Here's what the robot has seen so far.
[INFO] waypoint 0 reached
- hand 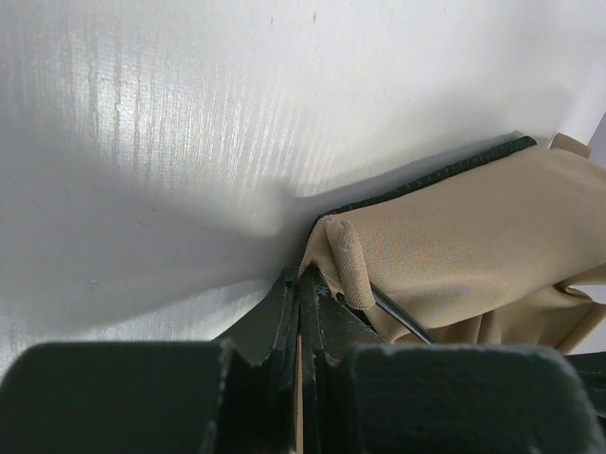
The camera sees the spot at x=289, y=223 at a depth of 14 centimetres.
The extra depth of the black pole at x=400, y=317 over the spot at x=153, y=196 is 6 centimetres.
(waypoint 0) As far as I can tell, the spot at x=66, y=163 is 8 centimetres from the camera.
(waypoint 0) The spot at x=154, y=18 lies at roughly 8 centimetres from the camera.
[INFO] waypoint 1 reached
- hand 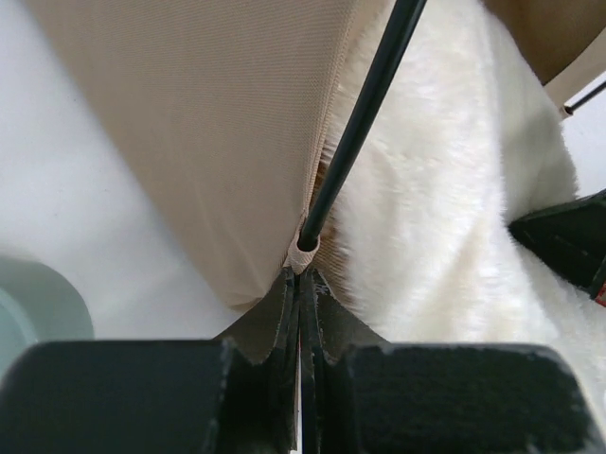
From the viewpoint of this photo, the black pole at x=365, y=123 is 10 centimetres away.
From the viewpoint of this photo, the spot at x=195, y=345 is 3 centimetres away.
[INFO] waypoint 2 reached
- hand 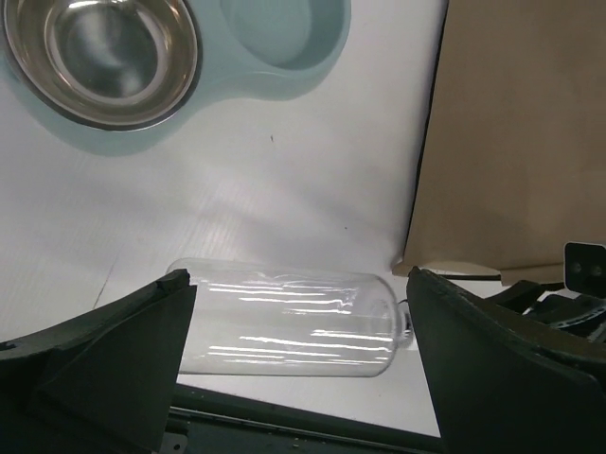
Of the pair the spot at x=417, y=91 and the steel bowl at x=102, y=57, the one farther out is the spot at x=417, y=91.
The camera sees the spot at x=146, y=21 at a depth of 30 centimetres.
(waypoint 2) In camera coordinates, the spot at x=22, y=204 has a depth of 30 centimetres.
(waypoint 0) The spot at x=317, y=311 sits 10 centimetres from the camera.
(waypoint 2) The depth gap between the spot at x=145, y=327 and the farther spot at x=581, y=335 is 14 centimetres.
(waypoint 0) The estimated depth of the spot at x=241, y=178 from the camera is 11 centimetres.
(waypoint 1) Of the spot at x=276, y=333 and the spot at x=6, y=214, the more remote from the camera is the spot at x=6, y=214.
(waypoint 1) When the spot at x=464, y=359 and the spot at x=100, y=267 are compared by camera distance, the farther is the spot at x=100, y=267.
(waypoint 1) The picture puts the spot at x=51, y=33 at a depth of 29 centimetres.
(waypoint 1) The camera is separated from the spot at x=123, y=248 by 30 centimetres.
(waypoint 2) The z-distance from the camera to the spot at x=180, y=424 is 39 centimetres.
